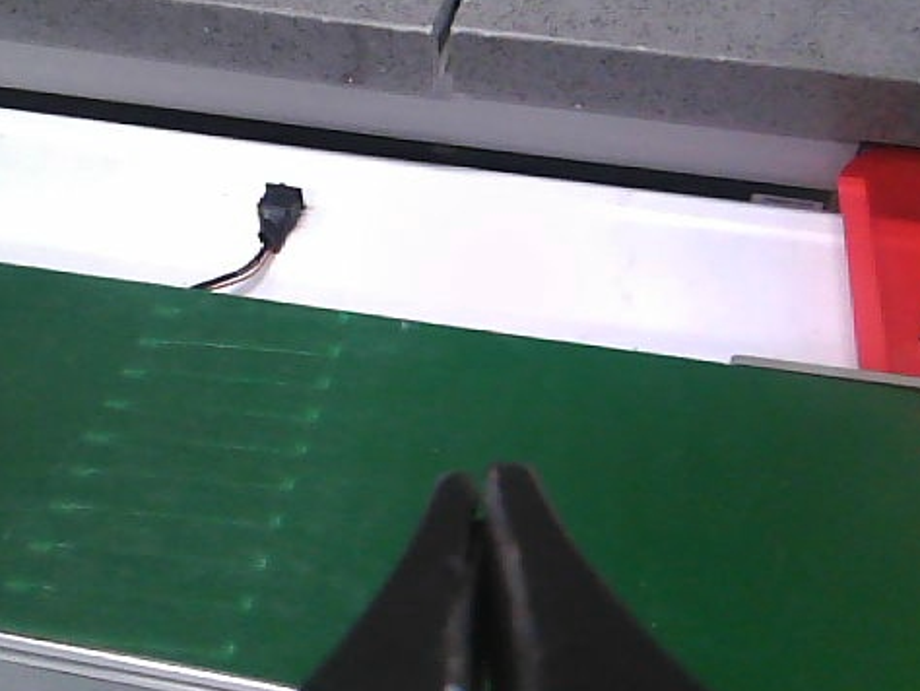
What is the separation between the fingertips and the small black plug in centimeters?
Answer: 42.3
